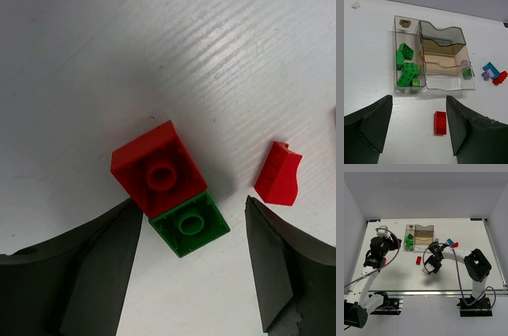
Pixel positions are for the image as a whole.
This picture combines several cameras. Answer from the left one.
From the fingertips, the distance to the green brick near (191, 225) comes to 13mm.
